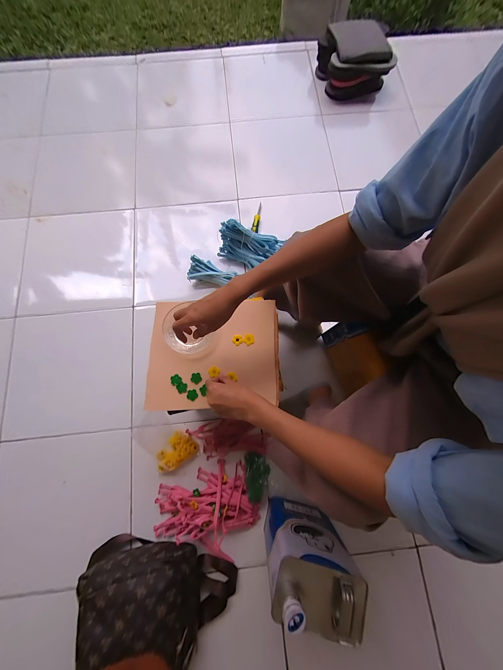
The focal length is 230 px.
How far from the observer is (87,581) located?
0.509 meters

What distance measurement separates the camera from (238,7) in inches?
51.24

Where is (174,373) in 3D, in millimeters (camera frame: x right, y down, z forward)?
(-165, 84, 485)

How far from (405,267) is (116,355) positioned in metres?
0.901

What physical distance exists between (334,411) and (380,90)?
129.5 centimetres

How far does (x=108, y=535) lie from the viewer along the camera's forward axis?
620 millimetres

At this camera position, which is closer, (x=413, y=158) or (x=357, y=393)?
(x=413, y=158)

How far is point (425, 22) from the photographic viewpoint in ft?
3.986

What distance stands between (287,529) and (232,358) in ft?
1.322

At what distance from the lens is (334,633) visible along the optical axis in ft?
1.310

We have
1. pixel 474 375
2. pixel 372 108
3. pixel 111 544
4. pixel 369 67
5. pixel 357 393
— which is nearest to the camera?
pixel 474 375

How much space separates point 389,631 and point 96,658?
818mm

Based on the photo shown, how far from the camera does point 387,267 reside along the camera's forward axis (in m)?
0.373

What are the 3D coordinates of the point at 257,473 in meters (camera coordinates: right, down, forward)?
(0.017, 0.387, 0.629)

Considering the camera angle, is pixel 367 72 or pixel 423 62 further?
pixel 423 62

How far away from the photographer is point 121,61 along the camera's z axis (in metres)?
0.985

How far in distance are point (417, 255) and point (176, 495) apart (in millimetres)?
788

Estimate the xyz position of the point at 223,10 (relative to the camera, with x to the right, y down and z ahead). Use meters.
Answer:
(-0.157, -1.818, 1.263)

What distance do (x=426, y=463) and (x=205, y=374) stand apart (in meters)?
0.384

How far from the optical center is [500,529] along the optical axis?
0.542 ft

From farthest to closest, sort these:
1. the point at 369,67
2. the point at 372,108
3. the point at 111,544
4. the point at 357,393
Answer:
the point at 372,108 → the point at 369,67 → the point at 111,544 → the point at 357,393

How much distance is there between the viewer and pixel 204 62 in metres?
0.980

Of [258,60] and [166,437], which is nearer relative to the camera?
[166,437]
